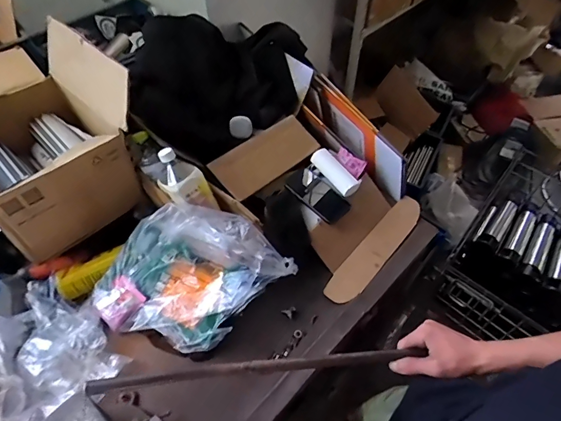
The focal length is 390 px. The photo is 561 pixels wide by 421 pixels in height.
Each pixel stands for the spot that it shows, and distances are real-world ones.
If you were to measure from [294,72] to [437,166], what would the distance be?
149.7 centimetres

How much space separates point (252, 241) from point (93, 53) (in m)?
0.468

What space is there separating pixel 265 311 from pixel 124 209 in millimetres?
397

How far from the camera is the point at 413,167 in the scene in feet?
7.481

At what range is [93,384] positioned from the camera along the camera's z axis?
16.99 inches

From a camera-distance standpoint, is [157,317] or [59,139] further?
[59,139]

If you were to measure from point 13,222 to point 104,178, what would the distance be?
17.4 centimetres

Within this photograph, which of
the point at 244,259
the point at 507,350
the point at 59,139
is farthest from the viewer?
the point at 59,139

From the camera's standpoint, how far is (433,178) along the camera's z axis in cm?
202.5

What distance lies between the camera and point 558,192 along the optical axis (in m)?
1.639

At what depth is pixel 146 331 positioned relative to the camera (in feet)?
2.721

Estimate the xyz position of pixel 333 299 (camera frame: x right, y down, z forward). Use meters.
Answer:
(0.123, 0.204, 0.889)

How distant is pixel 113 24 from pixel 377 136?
1.016 meters

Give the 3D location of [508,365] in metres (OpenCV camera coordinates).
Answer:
(0.306, 0.208, 0.498)

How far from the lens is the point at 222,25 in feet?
4.486

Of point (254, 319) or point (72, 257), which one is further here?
point (72, 257)

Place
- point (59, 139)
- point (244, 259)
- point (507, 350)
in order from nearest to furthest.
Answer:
1. point (507, 350)
2. point (244, 259)
3. point (59, 139)

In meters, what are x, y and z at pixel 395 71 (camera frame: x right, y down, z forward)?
(0.597, -0.721, 1.975)

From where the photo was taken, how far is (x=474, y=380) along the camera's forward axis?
19.58 inches

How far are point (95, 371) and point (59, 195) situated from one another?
34.0cm

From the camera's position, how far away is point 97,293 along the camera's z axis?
0.830m

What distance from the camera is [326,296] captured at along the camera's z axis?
890 mm
